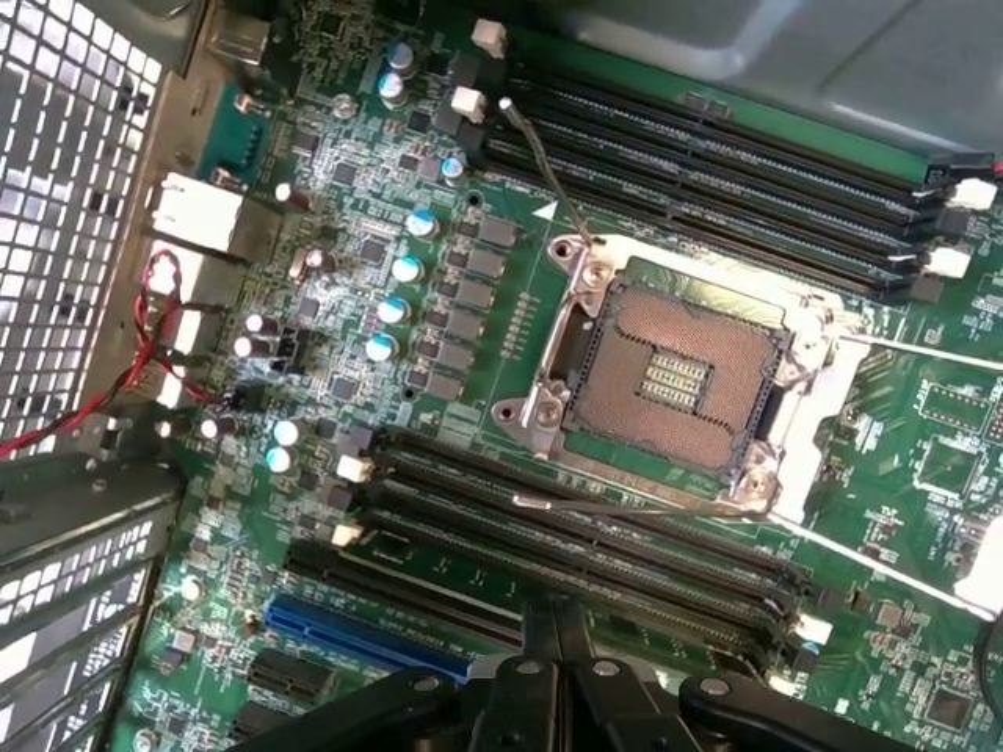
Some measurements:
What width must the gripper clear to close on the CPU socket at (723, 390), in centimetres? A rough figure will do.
The true width of the CPU socket at (723, 390) is 9 cm.
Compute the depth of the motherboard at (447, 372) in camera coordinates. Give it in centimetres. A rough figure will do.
From the viewpoint of this photo, the motherboard at (447, 372) is 20 cm away.
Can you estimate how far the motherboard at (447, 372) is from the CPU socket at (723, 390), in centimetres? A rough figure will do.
From the CPU socket at (723, 390) to the motherboard at (447, 372) it is 9 cm.
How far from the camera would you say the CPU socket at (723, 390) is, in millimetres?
The estimated depth of the CPU socket at (723, 390) from the camera is 198 mm.
